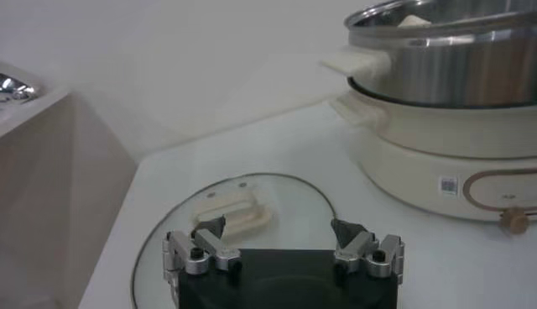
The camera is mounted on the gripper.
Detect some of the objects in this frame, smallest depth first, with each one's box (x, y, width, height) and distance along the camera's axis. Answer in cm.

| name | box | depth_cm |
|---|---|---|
| shiny metal object | [345, 0, 192, 108] | 23.0 |
| white electric cooker | [331, 91, 206, 130] | 26.9 |
| glass pot lid | [131, 173, 205, 136] | 36.6 |
| shiny metal object | [0, 72, 37, 34] | 51.6 |

